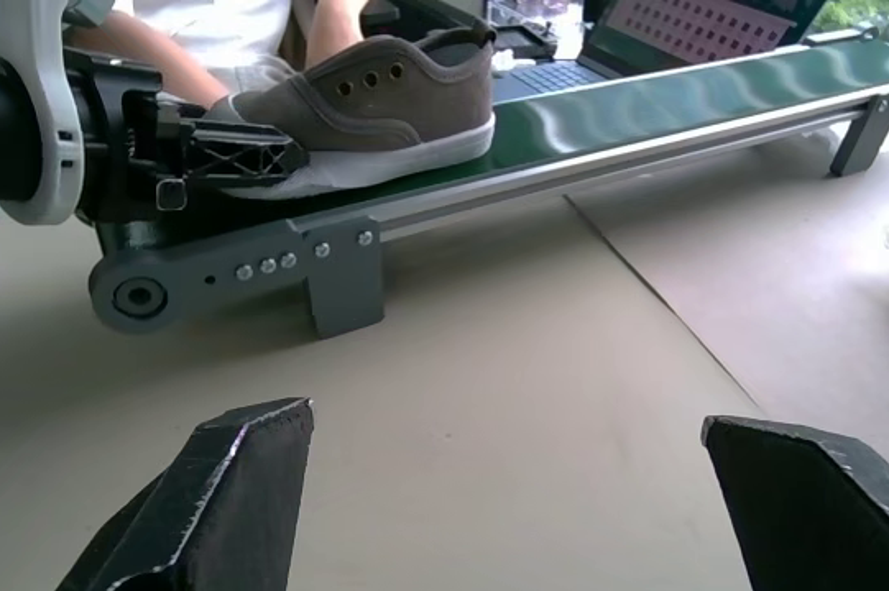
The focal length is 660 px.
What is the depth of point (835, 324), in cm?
36.9
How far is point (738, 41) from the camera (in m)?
0.583
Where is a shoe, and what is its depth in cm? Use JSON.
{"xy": [393, 107], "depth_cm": 29.4}
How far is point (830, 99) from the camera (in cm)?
44.4
